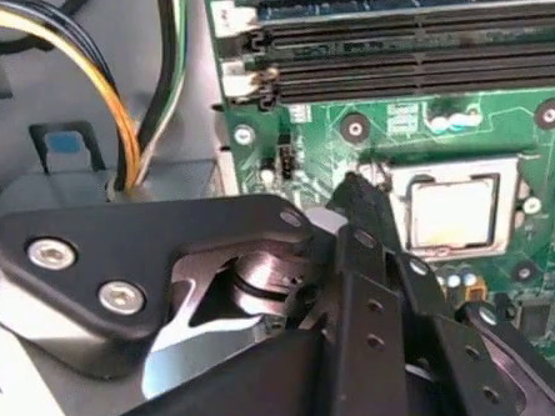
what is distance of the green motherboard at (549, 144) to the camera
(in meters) Around 0.189 m
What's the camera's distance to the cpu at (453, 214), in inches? Around 7.9 in
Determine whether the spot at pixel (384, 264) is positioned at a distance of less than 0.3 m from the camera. Yes
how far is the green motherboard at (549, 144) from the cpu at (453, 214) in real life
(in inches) Around 1.8 in
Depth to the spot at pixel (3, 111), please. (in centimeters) Around 21.2 cm
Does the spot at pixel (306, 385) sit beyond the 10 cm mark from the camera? No
